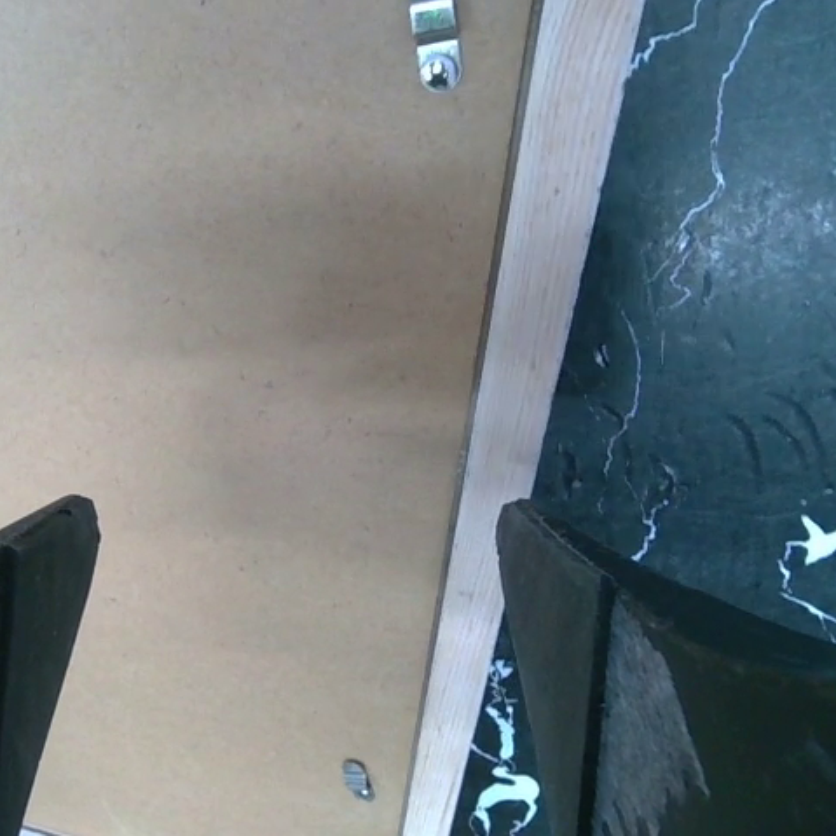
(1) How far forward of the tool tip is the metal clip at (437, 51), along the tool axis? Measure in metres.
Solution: 0.065 m
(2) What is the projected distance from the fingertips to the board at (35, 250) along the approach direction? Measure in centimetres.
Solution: 7.4 cm
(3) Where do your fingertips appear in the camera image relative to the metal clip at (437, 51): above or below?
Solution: below
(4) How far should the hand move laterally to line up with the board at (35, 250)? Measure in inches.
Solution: 2.6 in left
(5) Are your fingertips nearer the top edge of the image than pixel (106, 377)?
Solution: no
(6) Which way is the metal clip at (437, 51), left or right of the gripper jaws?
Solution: right
